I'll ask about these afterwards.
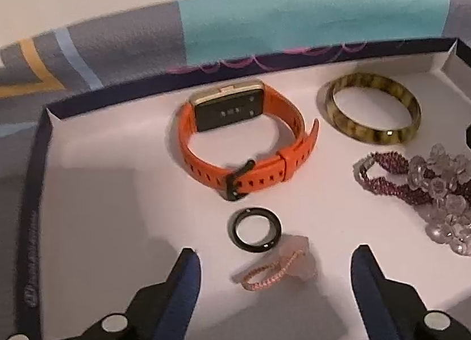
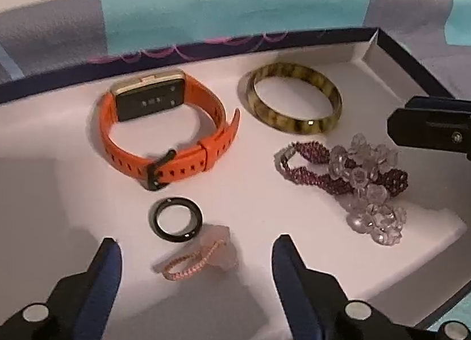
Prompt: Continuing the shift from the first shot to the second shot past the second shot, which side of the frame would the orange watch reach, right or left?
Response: Left.

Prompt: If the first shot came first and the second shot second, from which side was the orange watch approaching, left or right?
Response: Right.

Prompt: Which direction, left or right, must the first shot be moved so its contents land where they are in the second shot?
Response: Left.

